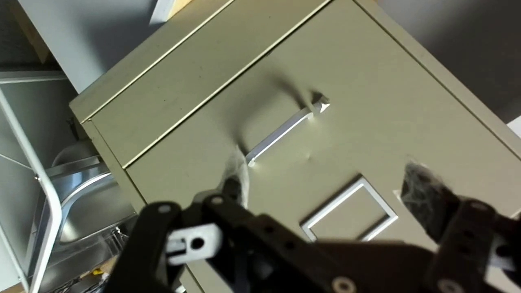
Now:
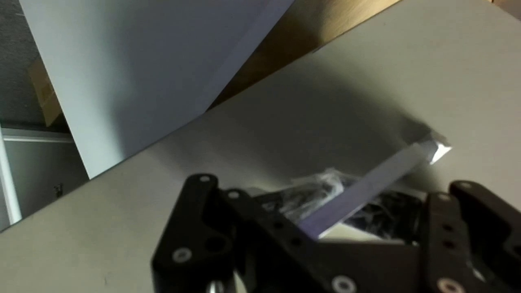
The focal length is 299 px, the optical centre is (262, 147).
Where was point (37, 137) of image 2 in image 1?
[35, 77]
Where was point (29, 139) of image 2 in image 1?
[29, 79]
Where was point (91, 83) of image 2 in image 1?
[52, 2]
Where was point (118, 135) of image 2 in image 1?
[90, 54]
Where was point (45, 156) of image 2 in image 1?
[47, 94]
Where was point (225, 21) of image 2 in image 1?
out of view
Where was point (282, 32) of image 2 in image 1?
out of view
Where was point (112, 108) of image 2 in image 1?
[78, 27]
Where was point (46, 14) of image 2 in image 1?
out of view
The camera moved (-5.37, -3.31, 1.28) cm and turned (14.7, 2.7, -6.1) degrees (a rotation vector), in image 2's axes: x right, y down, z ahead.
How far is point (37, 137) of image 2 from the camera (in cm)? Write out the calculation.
Same point in image 1: (35, 77)
Lens distortion: small
Without the rotation = (35, 77) rotated by (-14.7, -2.7, 6.1) degrees = (26, 129)
Disparity in x = 26 − 37 = -11 px
Pixels from centre = 26 − 262 = -236 px
Depth = (focal length × move right − pixels from centre × move ahead) / disparity = (299 × (-5.37) − (-236) × 1.28) / (-11) = (-1605.63 − (-302.08)) / (-11) = -1303.55 / (-11) = 118.5 cm
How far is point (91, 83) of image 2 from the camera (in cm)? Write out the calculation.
Same point in image 1: (52, 2)
Lens distortion: small
Without the rotation = (52, 2) rotated by (-14.7, -2.7, 6.1) degrees = (63, 65)
Disparity in x = 63 − 91 = -28 px
Pixels from centre = 63 − 262 = -199 px
Depth = (focal length × move right − pixels from centre × move ahead) / disparity = (299 × (-5.37) − (-199) × 1.28) / (-28) = (-1605.63 − (-254.72)) / (-28) = -1350.91 / (-28) = 48.2 cm
